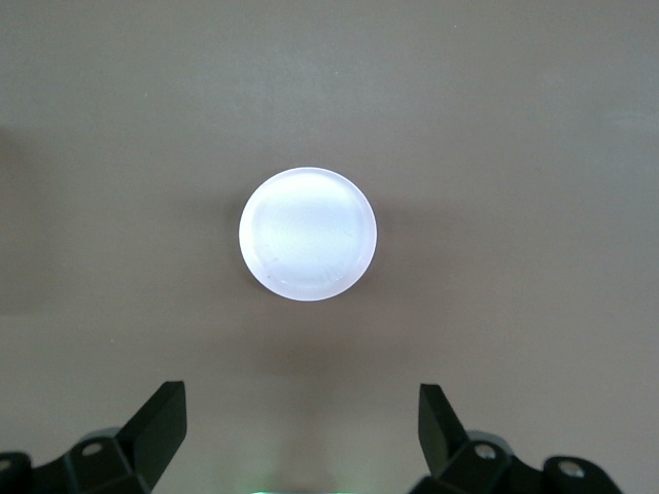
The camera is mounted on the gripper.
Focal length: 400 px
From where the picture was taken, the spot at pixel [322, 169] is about 20.7 inches away.
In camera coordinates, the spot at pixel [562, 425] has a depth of 25.9 inches.
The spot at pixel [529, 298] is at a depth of 23.5 inches.
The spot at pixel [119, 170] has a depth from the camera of 20.4 inches.
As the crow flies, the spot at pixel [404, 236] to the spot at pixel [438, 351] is 7.6 inches.
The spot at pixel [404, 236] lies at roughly 22.1 inches from the camera.
